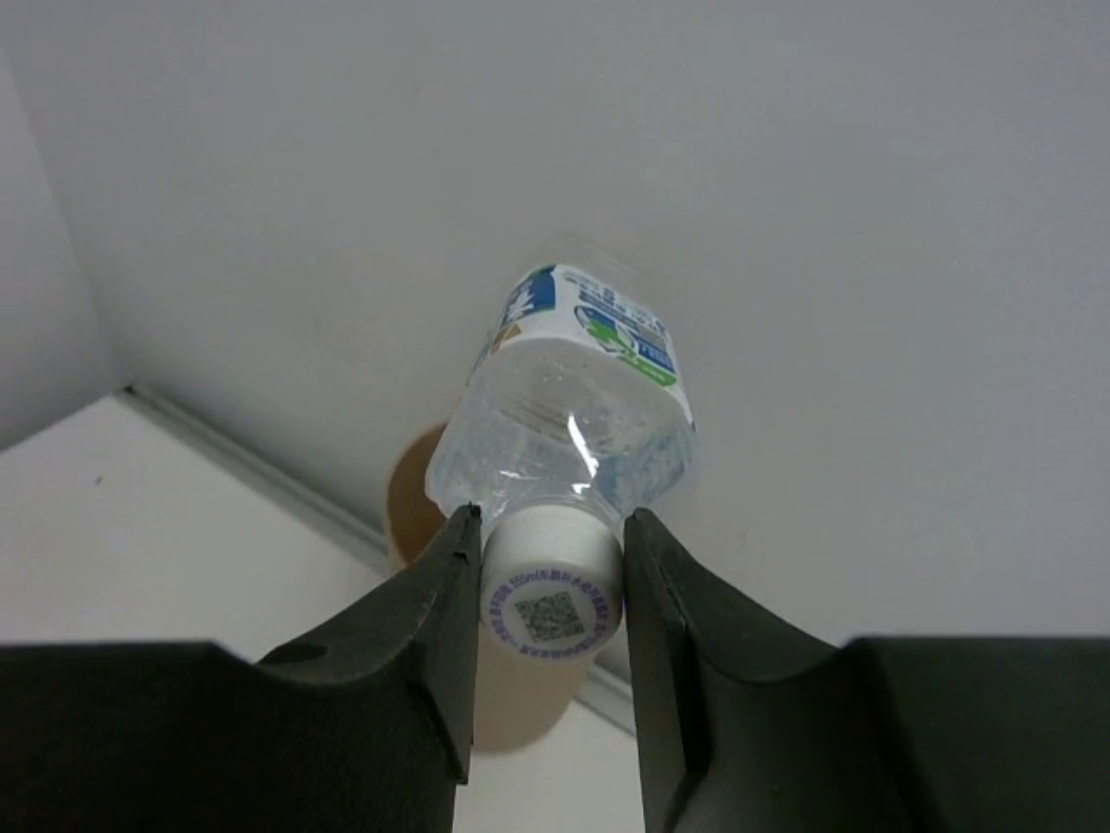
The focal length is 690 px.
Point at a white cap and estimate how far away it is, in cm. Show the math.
Position in the image: (552, 571)
Edge pixels: (551, 505), (551, 660)
Size in pixels = 660 − 505 = 155 px
Physical size ≈ 3.3 cm
Distance = focal length × physical size ÷ size in pixels = 690 × 3.3 ÷ 155 = 14.7 cm
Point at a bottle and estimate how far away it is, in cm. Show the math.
Position in the image: (568, 434)
Edge pixels: (458, 404), (657, 496)
Size in pixels = √((657 − 458)² + (496 − 404)²) = 219 px
Physical size ≈ 5.6 cm
Distance = focal length × physical size ÷ size in pixels = 690 × 5.6 ÷ 219 = 17.6 cm
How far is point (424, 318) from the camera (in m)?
0.57
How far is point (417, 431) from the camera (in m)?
0.65
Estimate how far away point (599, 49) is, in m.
0.39
